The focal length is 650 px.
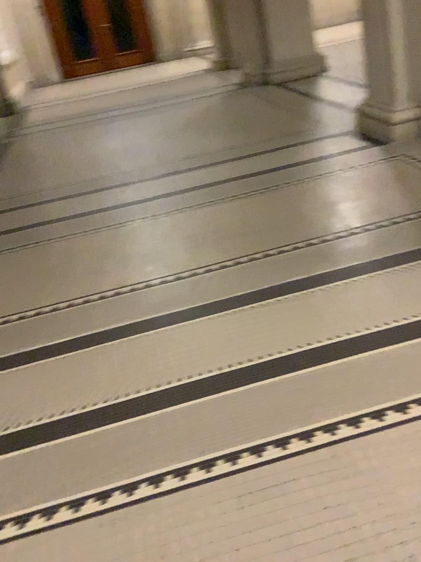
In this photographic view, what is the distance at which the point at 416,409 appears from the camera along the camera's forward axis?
2.06 m

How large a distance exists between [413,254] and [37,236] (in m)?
2.53

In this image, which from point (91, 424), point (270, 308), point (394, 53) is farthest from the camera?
point (394, 53)

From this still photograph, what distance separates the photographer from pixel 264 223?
3.82 metres

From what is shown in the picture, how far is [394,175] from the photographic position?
13.7ft

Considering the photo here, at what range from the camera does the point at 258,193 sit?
172 inches

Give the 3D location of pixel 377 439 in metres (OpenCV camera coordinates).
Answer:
(0.50, 0.48, 1.99)

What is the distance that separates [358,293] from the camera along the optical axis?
2834 mm

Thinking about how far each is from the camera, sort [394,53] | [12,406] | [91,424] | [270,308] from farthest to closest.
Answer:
[394,53] > [270,308] > [12,406] > [91,424]

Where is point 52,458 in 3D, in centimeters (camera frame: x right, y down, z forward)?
(-52, 58, 220)

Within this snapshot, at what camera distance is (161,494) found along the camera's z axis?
1.96 metres

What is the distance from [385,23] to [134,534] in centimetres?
427

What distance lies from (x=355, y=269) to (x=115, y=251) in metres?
1.51

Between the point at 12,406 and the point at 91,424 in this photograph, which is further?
the point at 12,406

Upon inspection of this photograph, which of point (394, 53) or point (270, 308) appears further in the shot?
point (394, 53)

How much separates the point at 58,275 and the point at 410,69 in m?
3.03

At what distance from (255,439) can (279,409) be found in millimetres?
167

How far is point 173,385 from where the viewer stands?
2.47 meters

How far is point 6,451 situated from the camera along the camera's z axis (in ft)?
7.46

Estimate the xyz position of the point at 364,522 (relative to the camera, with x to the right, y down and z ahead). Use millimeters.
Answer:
(400, 620, 1713)

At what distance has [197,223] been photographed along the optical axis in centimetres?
405

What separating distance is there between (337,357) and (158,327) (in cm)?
87
